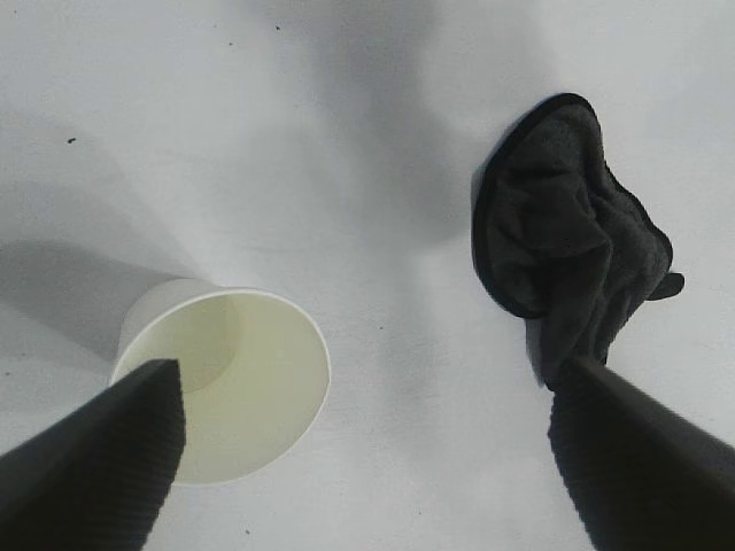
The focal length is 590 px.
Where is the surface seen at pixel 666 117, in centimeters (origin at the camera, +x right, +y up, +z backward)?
(19.5, 9.5, -39.9)

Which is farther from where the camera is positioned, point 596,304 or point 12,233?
point 596,304

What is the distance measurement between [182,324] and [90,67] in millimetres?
110

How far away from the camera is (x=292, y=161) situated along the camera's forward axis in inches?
10.91

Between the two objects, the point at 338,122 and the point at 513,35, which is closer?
the point at 338,122

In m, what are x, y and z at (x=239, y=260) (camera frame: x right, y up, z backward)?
(-0.062, 0.000, -0.270)

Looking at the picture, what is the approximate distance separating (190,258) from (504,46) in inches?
8.08

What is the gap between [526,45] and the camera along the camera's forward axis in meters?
0.337

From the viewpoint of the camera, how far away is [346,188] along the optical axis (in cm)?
29.3

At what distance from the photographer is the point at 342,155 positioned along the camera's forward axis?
289mm

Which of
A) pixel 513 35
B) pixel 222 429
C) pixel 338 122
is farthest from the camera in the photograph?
pixel 513 35

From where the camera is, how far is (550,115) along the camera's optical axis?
1.139ft

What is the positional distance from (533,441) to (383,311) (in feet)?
0.480

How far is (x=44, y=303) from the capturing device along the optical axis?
233 mm

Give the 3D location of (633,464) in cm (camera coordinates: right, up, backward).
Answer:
(4.0, -3.1, -9.2)

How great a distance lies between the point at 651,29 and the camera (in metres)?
0.385

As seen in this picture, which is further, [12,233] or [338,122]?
[338,122]

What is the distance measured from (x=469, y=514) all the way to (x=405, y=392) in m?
0.096

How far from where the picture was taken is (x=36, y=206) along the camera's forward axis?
22.8 centimetres

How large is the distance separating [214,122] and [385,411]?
0.563 ft

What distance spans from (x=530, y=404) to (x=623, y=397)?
286 mm

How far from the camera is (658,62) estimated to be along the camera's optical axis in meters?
0.391

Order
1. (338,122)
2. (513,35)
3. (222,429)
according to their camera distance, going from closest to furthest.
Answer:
(222,429), (338,122), (513,35)
